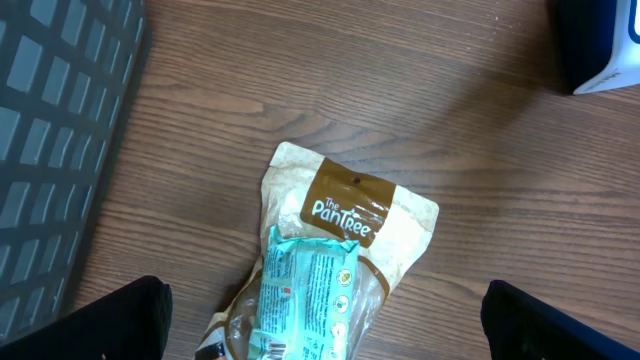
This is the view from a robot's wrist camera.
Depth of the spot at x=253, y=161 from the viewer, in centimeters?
30.6

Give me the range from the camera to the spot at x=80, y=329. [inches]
2.5

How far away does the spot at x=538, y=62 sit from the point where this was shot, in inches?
13.0

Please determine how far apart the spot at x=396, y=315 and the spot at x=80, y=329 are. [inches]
11.3

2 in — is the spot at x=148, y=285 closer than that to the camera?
no

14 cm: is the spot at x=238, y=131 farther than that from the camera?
yes

